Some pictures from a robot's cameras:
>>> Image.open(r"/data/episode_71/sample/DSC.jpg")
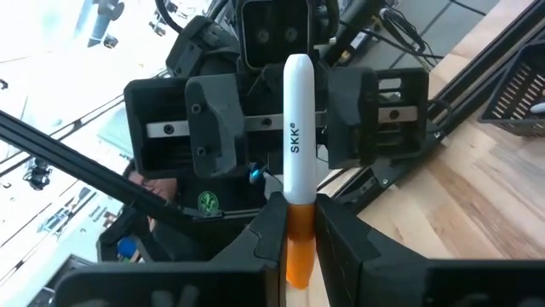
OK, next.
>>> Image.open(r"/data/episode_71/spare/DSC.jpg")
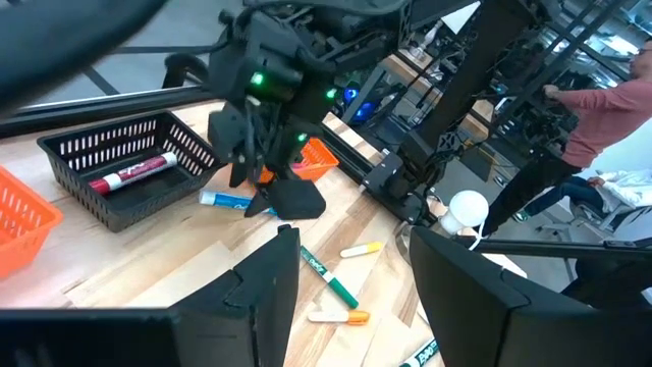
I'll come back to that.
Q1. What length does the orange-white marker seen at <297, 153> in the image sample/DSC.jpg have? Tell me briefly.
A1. About 8.3 cm, I think.

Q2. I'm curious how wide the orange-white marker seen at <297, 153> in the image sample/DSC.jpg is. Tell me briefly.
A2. Approximately 1.2 cm.

